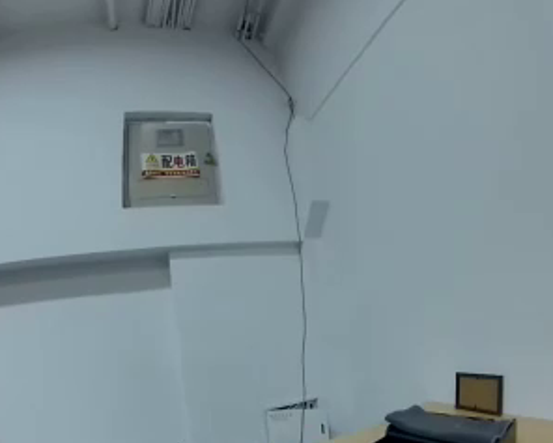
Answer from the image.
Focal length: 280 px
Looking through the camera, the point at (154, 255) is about 124.7 centimetres away.
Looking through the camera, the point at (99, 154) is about 127.7 centimetres away.
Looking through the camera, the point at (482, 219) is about 73.5 centimetres away.
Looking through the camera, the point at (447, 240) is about 83.8 centimetres away.
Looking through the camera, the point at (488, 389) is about 60.7 centimetres away.
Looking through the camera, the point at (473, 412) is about 61.3 centimetres away.
